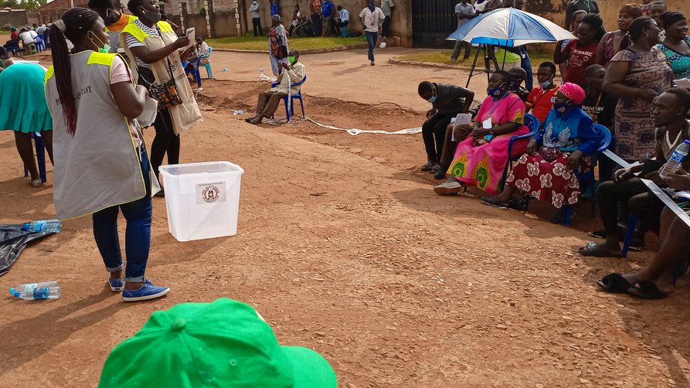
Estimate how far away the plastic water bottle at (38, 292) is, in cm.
412.5
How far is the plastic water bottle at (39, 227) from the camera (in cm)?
529.3
